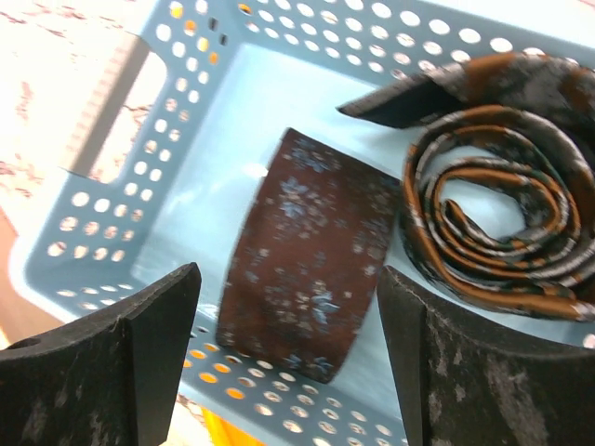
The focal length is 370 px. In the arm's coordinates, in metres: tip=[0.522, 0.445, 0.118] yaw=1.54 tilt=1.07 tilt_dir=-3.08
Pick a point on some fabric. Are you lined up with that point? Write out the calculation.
Fabric: pixel (312, 245)
Where the gripper would land, going straight down: (296, 276)
Gap right in the picture ≈ 0.009 m
Gap up in the picture ≈ 0.014 m
Picture right, in the arm's axes = (cos(yaw), sin(yaw)) = (cos(1.54), sin(1.54)) = (0.031, 1.000)
Picture up, in the arm's axes = (-sin(yaw), cos(yaw)) = (-1.000, 0.031)
Move = gap right × picture right + gap up × picture up = 0.009 × (0.031, 1.000) + 0.014 × (-1.000, 0.031) = (-0.014, 0.009) m
New position = tip + move = (0.522, 0.445) + (-0.014, 0.009) = (0.508, 0.454) m
Length of the move = √((-0.014)² + 0.009²) = 0.017 m
Lined up (within 0.02 m)? 0.017 < 0.02, so yes
